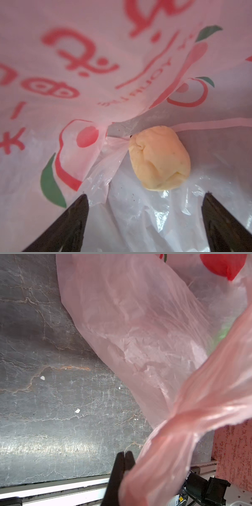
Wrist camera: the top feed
- the pale beige lumpy fruit located at x=159, y=158 left or right of hand: right
- the pale beige lumpy fruit located at x=159, y=158 offset from fingertips along pointing direction: 63 mm
